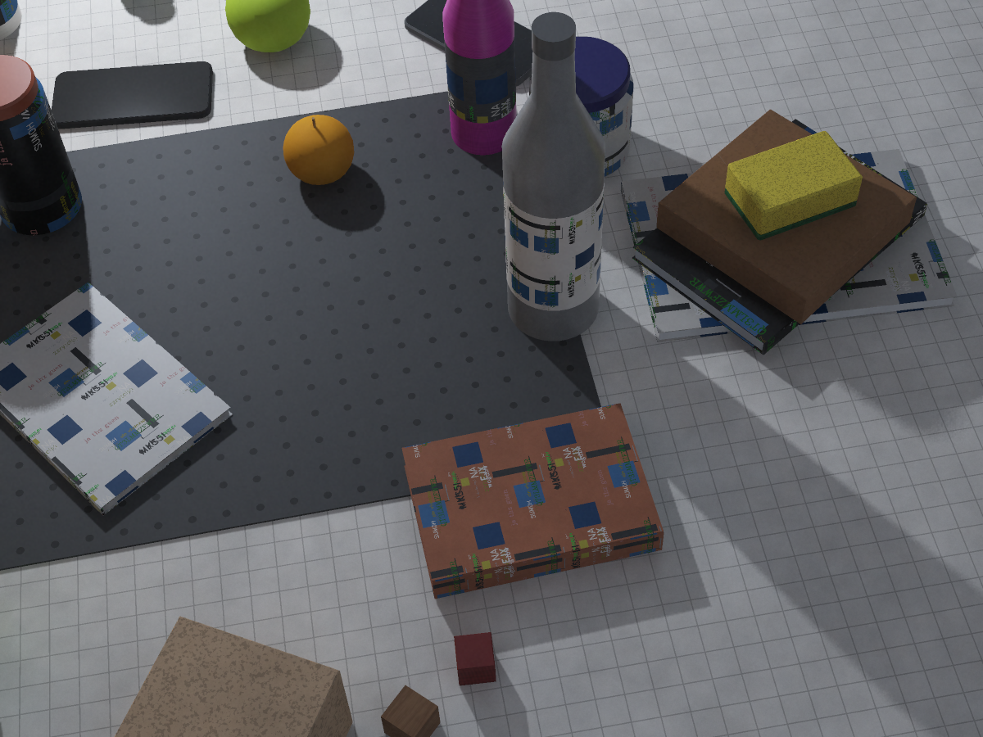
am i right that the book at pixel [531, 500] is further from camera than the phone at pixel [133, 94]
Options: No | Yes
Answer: No
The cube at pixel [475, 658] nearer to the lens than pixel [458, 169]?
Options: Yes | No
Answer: Yes
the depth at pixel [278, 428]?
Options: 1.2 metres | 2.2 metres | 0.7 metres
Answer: 1.2 metres
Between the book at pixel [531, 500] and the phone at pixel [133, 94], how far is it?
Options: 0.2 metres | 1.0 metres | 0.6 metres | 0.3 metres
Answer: 0.6 metres
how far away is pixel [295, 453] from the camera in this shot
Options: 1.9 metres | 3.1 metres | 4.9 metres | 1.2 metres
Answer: 1.2 metres
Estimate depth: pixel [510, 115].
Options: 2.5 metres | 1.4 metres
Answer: 1.4 metres
